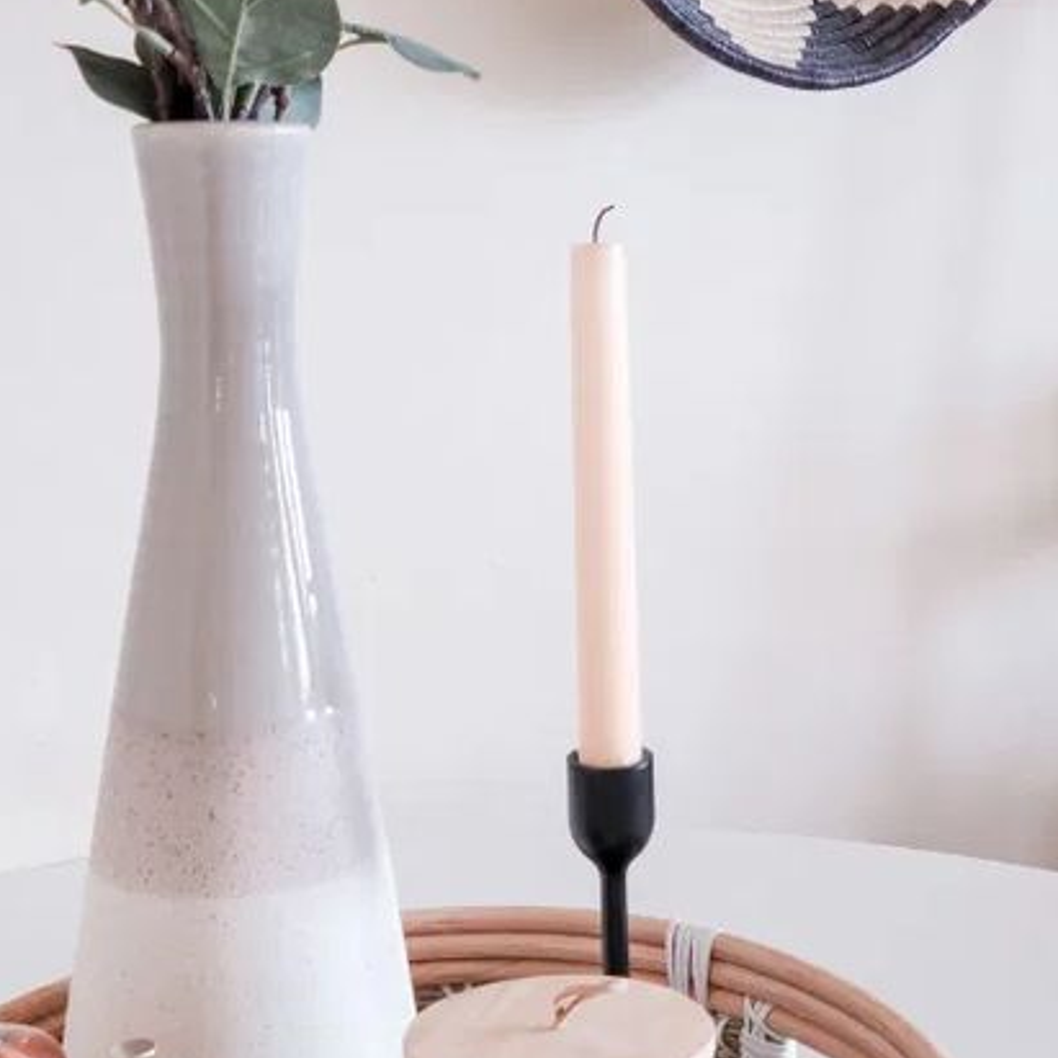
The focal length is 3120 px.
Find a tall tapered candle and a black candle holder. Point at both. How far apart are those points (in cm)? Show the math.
Tall tapered candle: pixel (603, 503), depth ≈ 105.1 cm
Black candle holder: pixel (613, 855), depth ≈ 107.2 cm
Difference in the image plane ≈ 12.2 cm
Depth difference = 107.2 − 105.1 = 2.1 cm
Straight-line distance = √(difference in the image plane² + depth difference²) = √(12.2² + 2.1²) = 12.4 cm
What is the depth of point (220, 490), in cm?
102.0
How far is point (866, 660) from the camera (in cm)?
209.3
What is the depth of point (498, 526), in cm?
191.7
